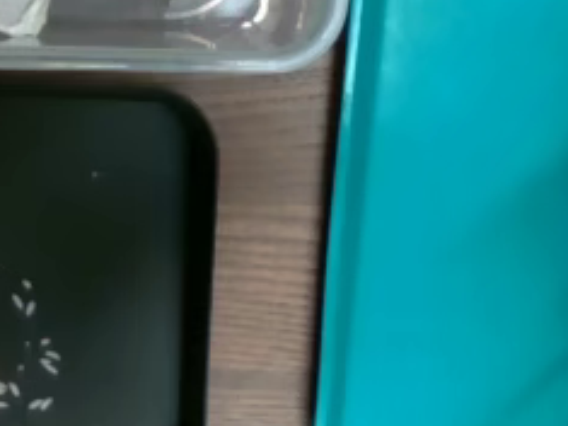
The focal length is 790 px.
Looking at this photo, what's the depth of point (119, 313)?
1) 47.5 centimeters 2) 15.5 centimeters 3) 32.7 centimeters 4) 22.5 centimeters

3

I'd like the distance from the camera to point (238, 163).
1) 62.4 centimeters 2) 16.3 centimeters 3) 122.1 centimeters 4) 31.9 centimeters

4

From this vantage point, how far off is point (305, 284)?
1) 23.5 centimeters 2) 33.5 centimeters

2

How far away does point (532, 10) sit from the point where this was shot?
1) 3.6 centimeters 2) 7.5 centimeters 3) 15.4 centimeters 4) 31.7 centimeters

4

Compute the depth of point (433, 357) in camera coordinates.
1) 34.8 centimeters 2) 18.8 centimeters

1

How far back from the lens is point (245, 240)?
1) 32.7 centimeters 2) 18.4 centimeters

1

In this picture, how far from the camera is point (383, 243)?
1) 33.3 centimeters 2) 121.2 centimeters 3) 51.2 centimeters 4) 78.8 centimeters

1

